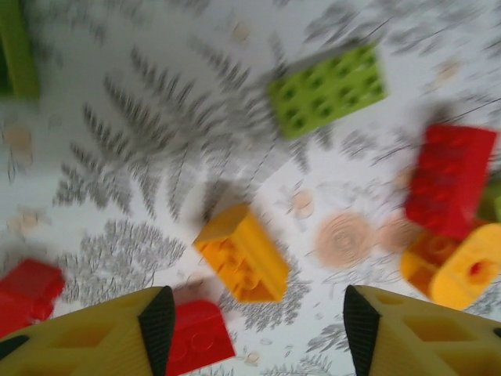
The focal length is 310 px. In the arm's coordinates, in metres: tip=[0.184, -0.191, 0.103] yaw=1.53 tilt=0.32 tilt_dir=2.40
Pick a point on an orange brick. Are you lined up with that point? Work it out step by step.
Orange brick: at (241, 252)
Spot straight below the gripper: (233, 236)
Error right in the picture ≈ 0.003 m
Error up in the picture ≈ -0.008 m
Picture right, in the arm's axes = (cos(yaw), sin(yaw)) = (cos(1.53), sin(1.53)) = (0.041, 0.999)
Picture up, in the arm's axes = (-sin(yaw), cos(yaw)) = (-0.999, 0.041)
Move = error right · picture right + error up · picture up = 0.003 · (0.041, 0.999) + (-0.008) · (-0.999, 0.041) = (0.008, 0.003) m
Target = tip + move = (0.184, -0.191) + (0.008, 0.003) = (0.192, -0.188) m
Length of the move = √(0.008² + 0.003²) = 0.009 m
Lined up (within 0.02 m)? 0.009 < 0.02, so yes
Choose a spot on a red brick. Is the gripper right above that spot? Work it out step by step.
Red brick: at (196, 338)
Spot straight below the gripper: (233, 236)
Error right in the picture ≈ -0.021 m
Error up in the picture ≈ -0.064 m
Picture right, in the arm's axes = (cos(yaw), sin(yaw)) = (cos(1.53), sin(1.53)) = (0.041, 0.999)
Picture up, in the arm's axes = (-sin(yaw), cos(yaw)) = (-0.999, 0.041)
Move = error right · picture right + error up · picture up = -0.021 · (0.041, 0.999) + (-0.064) · (-0.999, 0.041) = (0.063, -0.024) m
Target = tip + move = (0.184, -0.191) + (0.063, -0.024) = (0.247, -0.215) m
Length of the move = √(0.063² + (-0.024)²) = 0.067 m
Lined up (within 0.02 m)? 0.067 ≥ 0.02, so no
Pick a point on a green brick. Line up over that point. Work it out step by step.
Green brick: at (328, 88)
Spot straight below the gripper: (233, 236)
Error right in the picture ≈ 0.056 m
Error up in the picture ≈ 0.072 m
Picture right, in the arm's axes = (cos(yaw), sin(yaw)) = (cos(1.53), sin(1.53)) = (0.041, 0.999)
Picture up, in the arm's axes = (-sin(yaw), cos(yaw)) = (-0.999, 0.041)
Move = error right · picture right + error up · picture up = 0.056 · (0.041, 0.999) + 0.072 · (-0.999, 0.041) = (-0.070, 0.059) m
Target = tip + move = (0.184, -0.191) + (-0.070, 0.059) = (0.114, -0.132) m
Length of the move = √((-0.070)² + 0.059²) = 0.092 m
Lined up before moving (within 0.02 m)? 0.092 ≥ 0.02, so no
